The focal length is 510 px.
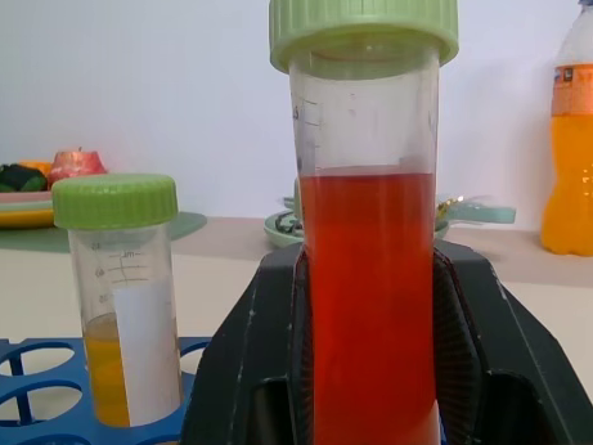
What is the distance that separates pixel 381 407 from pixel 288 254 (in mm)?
33

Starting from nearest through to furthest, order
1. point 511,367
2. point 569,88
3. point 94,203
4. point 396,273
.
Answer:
point 511,367 → point 396,273 → point 94,203 → point 569,88

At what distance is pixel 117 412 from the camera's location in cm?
14.6

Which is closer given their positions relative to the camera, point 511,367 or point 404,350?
point 511,367

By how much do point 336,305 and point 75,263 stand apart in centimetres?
8.6

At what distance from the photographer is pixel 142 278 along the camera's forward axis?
0.466 ft

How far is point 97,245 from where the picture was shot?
13.8 cm

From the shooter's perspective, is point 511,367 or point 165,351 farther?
point 165,351

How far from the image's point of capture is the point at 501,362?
63mm

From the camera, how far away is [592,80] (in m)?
0.449

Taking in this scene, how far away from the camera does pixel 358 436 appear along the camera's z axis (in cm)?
8.8

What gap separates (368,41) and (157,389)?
11.6 cm

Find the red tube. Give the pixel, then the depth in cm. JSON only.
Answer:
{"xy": [365, 292], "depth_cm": 8.3}

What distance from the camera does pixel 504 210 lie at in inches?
16.66

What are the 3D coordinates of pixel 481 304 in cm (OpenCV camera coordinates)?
(2.7, 1.2, 7.3)

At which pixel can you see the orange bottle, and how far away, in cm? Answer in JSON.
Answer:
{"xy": [585, 121], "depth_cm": 45.6}

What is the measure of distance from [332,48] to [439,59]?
0.064 feet

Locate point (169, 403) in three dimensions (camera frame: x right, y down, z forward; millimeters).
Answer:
(-38, 54, 151)

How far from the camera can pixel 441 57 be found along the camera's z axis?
86 mm
